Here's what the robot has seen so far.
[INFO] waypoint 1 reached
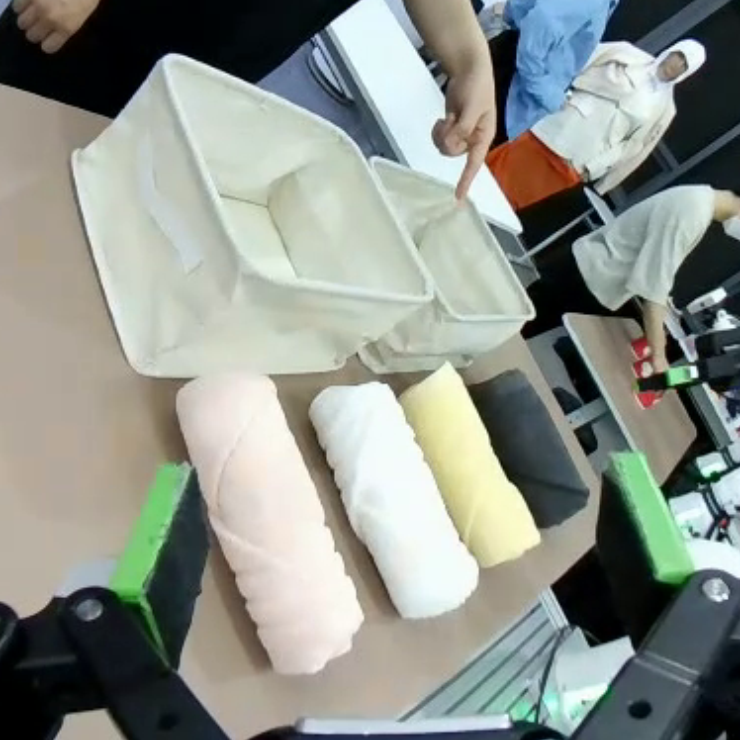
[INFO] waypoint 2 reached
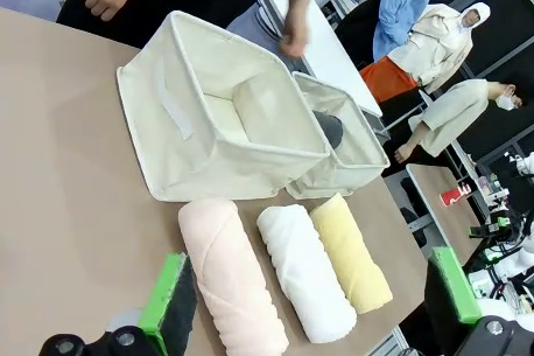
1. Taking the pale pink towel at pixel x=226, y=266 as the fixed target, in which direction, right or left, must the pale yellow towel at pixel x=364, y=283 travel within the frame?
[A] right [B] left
B
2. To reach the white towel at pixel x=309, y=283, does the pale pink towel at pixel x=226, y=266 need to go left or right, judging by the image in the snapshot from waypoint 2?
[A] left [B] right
B
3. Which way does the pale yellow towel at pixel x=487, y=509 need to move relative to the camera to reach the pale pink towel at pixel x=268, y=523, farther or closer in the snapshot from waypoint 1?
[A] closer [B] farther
A
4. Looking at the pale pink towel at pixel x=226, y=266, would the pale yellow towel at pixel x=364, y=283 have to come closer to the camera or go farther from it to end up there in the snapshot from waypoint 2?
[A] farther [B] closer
B
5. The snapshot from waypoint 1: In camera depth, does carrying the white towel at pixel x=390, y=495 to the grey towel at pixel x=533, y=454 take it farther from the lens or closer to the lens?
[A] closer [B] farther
B
